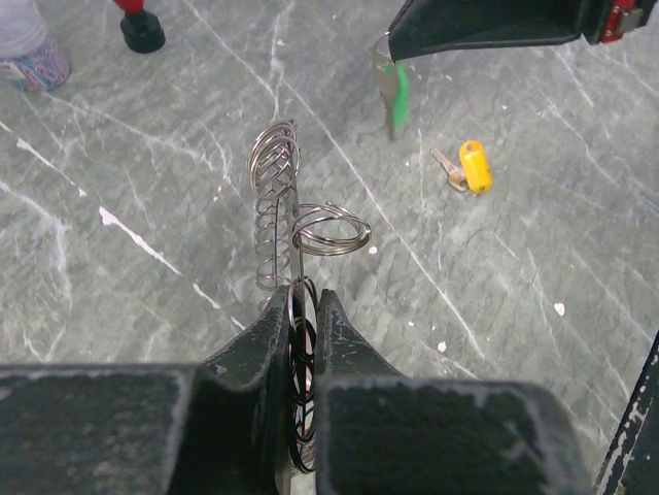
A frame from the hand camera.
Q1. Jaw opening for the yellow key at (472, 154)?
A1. about 22 millimetres

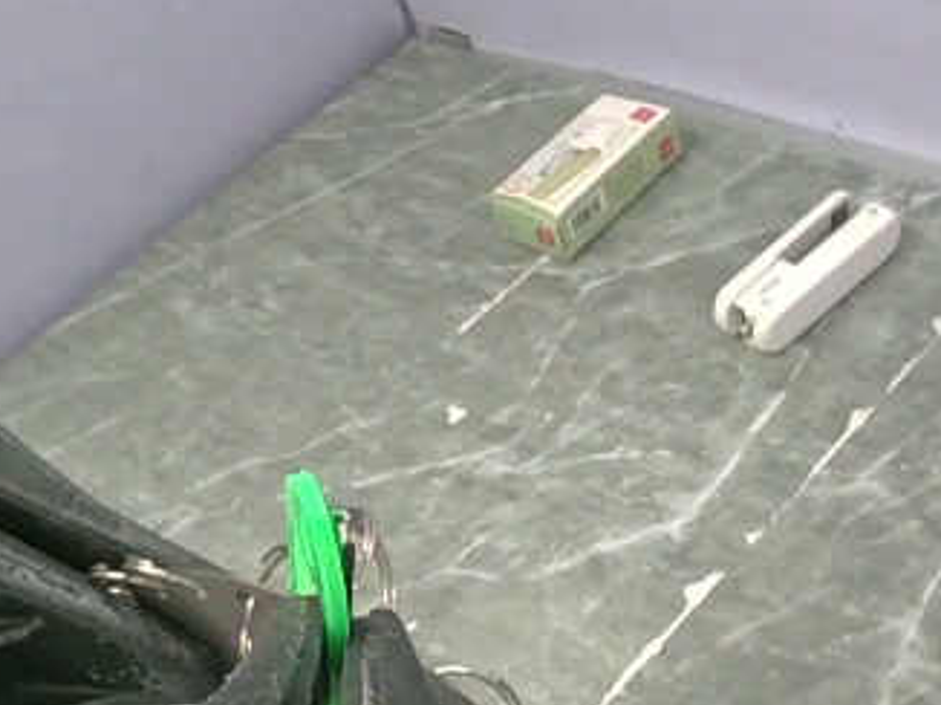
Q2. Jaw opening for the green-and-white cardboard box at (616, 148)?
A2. about 61 millimetres

